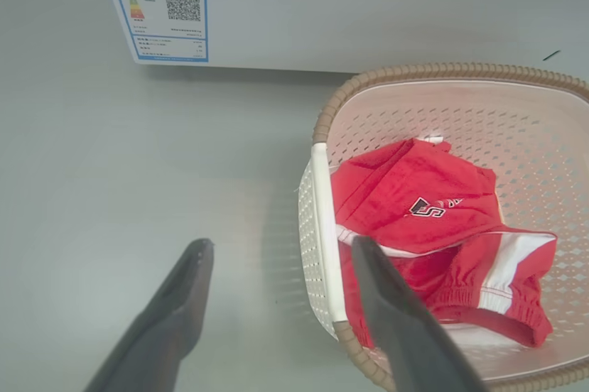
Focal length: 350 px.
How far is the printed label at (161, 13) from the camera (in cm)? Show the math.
Actual span ≈ 6.6 cm
Edges: (123, 13), (206, 13)
Span in the image = 206 - 123 = 83 px
Depth = focal length * actual span / span in the image = 350 * 6.6 / 83 = 27.8 cm
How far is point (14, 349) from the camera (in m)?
0.302
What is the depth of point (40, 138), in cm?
33.4
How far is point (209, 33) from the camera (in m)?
0.301
